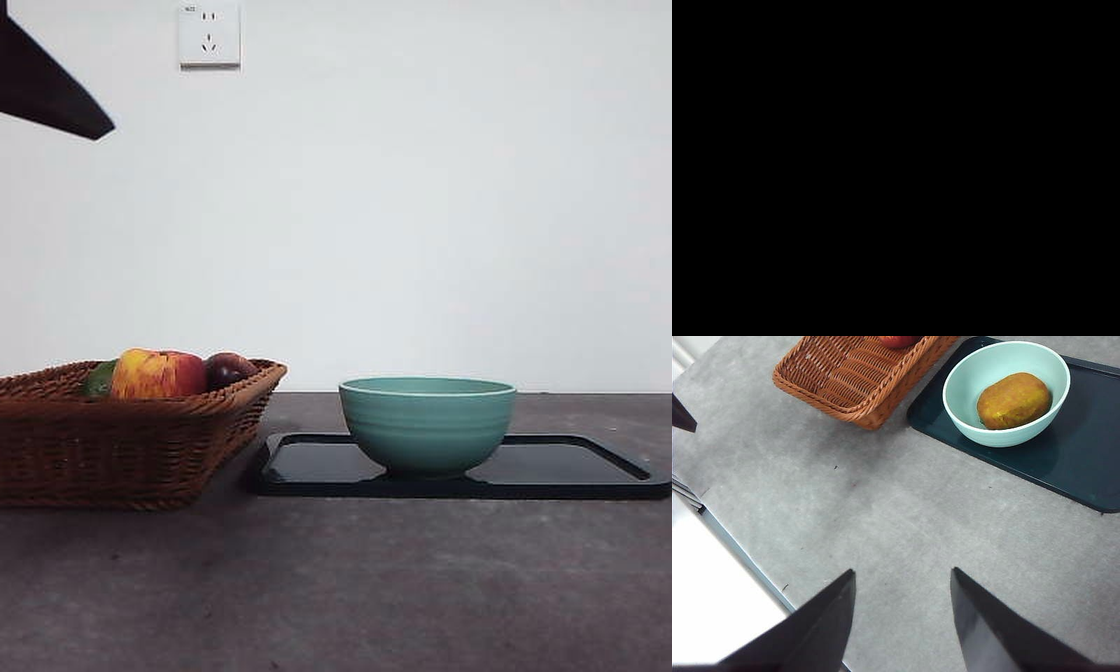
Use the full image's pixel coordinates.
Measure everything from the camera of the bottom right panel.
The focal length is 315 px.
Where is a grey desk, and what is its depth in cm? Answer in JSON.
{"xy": [903, 511], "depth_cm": 34.8}
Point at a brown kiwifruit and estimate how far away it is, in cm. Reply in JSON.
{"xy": [1013, 400], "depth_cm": 31.5}
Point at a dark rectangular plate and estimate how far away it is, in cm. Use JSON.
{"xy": [1064, 462], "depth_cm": 31.8}
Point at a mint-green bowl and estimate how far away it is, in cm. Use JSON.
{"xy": [973, 367], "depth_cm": 35.2}
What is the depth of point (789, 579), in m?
0.354
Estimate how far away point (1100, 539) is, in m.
0.279
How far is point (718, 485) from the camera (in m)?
0.459
